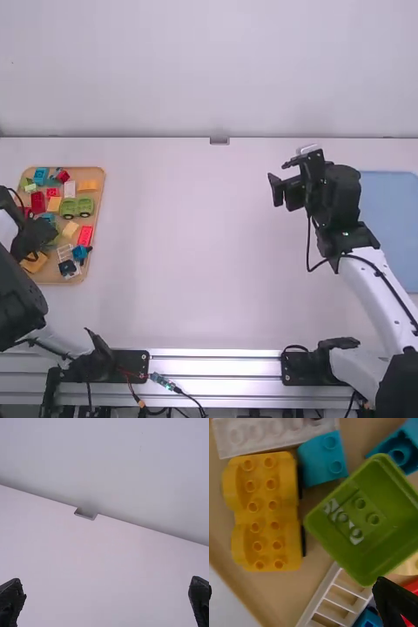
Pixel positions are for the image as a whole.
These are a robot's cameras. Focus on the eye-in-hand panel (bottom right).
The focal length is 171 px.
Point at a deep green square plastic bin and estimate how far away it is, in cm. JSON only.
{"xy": [391, 536], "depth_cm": 12.4}
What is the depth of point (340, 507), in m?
0.128
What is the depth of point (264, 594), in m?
0.174
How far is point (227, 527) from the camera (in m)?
0.165
